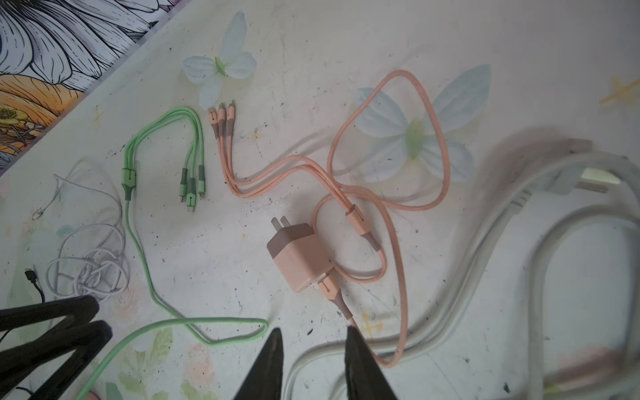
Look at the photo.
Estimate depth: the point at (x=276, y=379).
It's roughly 7.6 centimetres from the lens.
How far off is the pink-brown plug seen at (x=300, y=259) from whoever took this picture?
The camera is 17.4 centimetres from the pink-brown plug seen at (x=300, y=259).
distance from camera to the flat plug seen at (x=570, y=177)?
Maybe 13.1 centimetres.
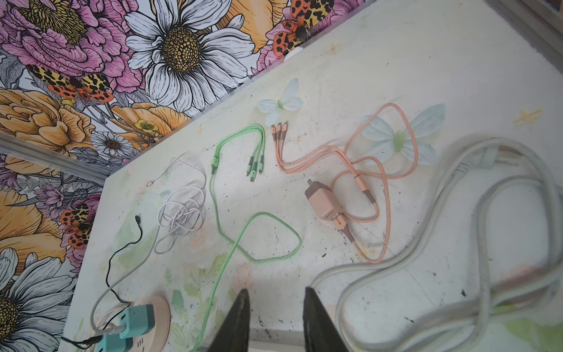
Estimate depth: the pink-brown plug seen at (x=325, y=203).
It's roughly 26.2 centimetres from the lens.
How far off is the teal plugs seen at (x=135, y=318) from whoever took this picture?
The camera is 34.1 centimetres from the teal plugs seen at (x=135, y=318).
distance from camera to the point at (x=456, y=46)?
Maybe 28.7 centimetres.
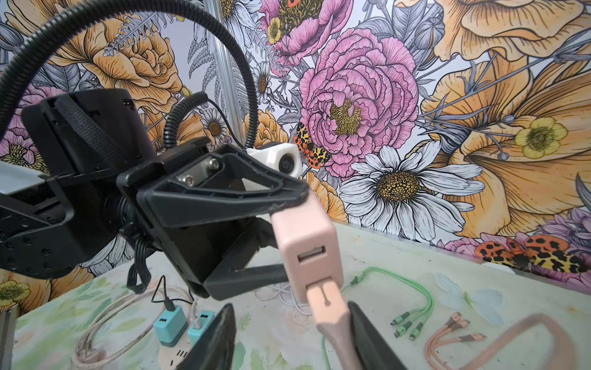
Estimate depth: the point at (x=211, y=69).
It's roughly 81.6 centimetres from the lens.
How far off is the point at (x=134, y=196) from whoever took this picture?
The camera is 12.0 centimetres from the point at (x=134, y=196).
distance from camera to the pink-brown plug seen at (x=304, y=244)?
Maybe 8.8 centimetres.
